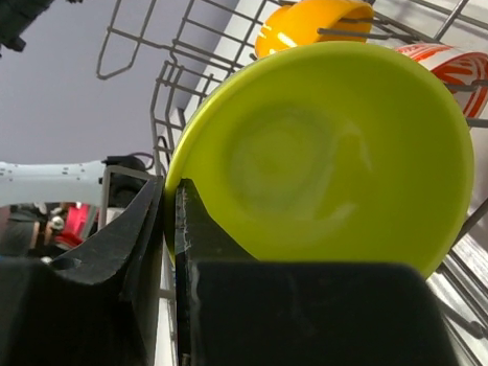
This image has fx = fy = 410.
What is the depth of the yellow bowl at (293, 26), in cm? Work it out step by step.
Real span ≈ 8.8 cm
Opposite edges: (260, 31), (373, 13)
Span in pixels = √((373 - 260)² + (31 - 13)²) = 114 px
Distance = focal length × real span / span in pixels = 410 × 8.8 / 114 = 31.6 cm
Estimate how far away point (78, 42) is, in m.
0.877
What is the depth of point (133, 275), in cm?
7.0
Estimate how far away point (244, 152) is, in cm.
17.6
